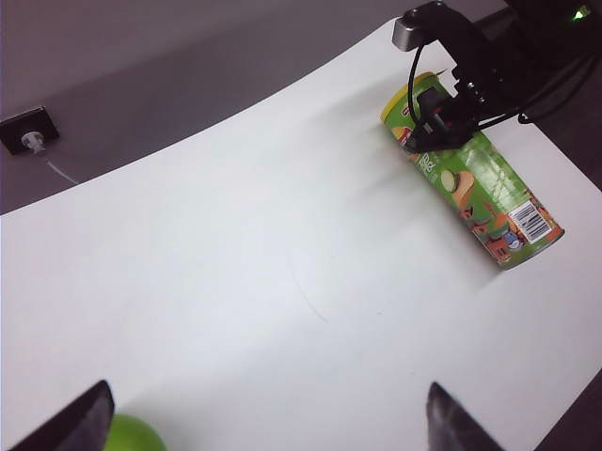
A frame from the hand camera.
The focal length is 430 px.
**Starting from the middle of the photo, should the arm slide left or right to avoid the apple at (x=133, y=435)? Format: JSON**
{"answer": "right"}

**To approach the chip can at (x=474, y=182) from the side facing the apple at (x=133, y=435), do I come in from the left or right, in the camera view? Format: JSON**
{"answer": "left"}

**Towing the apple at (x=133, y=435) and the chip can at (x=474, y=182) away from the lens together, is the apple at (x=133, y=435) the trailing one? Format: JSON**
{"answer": "yes"}

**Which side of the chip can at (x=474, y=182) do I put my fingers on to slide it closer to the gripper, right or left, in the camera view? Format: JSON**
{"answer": "right"}

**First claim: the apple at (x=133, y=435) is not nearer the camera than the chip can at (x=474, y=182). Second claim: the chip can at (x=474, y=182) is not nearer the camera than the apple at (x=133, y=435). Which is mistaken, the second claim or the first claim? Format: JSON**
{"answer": "the first claim"}

